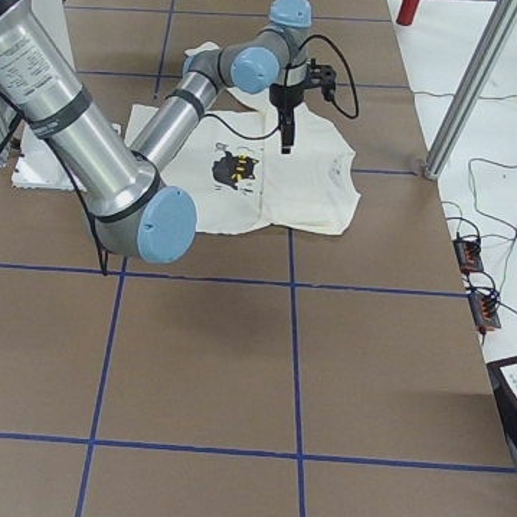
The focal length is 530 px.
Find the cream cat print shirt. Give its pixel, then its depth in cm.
(236, 173), 145.2 cm
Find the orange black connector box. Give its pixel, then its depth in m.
(470, 257), 1.377 m
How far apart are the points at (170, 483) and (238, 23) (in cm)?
161.4
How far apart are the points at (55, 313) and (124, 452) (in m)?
0.362
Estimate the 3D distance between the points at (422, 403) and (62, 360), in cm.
74.2
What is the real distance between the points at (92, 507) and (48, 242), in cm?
64.6
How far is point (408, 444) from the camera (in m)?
1.023
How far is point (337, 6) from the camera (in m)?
1.968
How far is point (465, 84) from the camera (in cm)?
121.3
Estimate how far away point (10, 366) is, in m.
1.117
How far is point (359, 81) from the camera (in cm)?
169.7
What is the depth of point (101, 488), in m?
0.972
